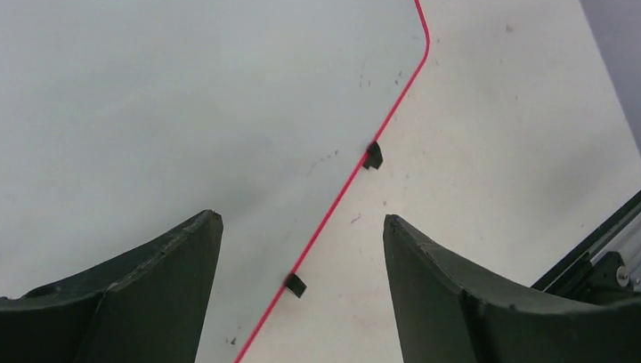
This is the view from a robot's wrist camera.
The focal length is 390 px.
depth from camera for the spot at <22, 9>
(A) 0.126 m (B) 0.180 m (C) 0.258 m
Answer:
B
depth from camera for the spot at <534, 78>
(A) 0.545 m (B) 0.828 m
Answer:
A
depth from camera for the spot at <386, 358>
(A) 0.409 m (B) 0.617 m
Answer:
A
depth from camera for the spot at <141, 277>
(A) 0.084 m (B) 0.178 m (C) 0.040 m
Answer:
A
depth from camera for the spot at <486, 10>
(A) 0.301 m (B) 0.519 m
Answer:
B
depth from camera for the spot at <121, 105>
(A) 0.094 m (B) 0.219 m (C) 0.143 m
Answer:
B
